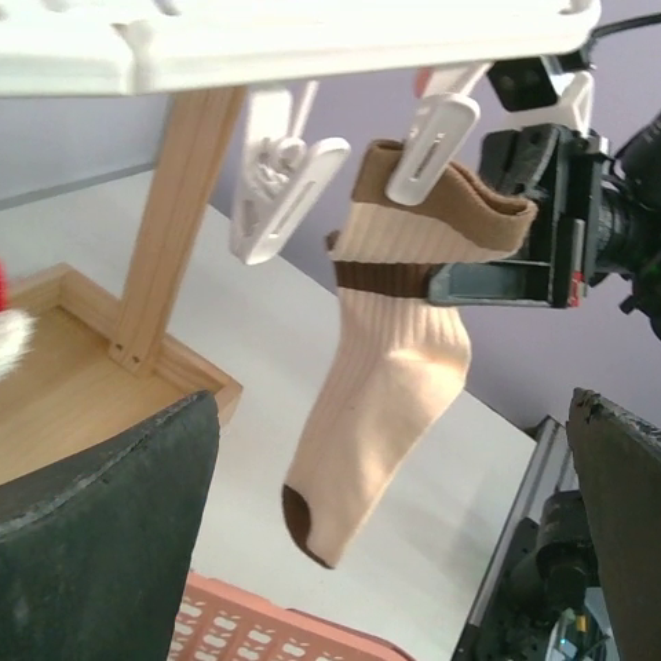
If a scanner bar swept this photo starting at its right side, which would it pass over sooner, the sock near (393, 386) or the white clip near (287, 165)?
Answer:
the sock
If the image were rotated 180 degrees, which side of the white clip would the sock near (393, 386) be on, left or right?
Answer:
left
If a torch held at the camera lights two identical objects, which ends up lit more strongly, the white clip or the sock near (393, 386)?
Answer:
the white clip
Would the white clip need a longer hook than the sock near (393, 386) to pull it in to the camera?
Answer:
no
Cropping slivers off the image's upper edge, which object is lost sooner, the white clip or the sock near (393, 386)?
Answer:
the white clip
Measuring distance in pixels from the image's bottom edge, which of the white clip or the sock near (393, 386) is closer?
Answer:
the sock
